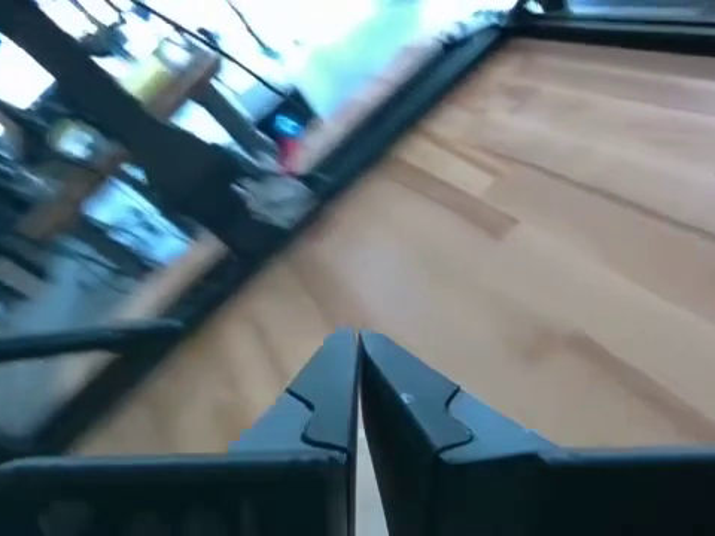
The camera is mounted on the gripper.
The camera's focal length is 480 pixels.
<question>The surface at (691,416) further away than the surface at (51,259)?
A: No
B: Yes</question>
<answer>A</answer>
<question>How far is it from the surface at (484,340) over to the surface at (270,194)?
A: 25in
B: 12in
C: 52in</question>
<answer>B</answer>
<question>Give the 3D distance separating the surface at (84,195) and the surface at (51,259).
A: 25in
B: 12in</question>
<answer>B</answer>
